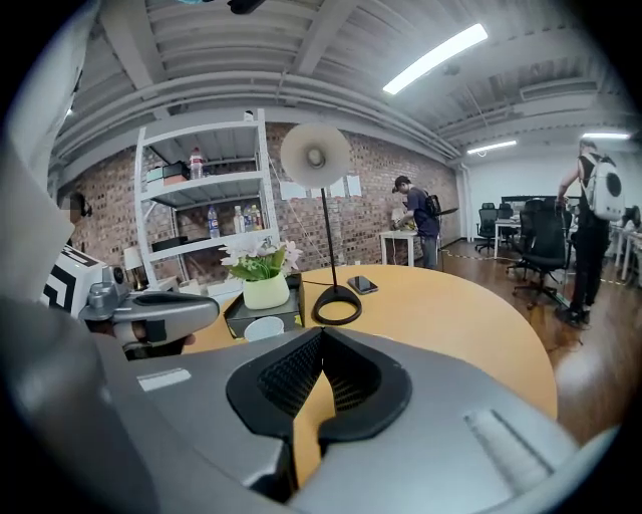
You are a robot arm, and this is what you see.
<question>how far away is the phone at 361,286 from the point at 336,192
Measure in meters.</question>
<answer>1.61</answer>
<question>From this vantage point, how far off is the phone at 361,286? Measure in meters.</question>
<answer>0.54</answer>
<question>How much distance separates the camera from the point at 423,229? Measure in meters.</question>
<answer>1.60</answer>
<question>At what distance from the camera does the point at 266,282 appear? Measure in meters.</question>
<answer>0.36</answer>
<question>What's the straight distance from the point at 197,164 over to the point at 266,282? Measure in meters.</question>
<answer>1.16</answer>
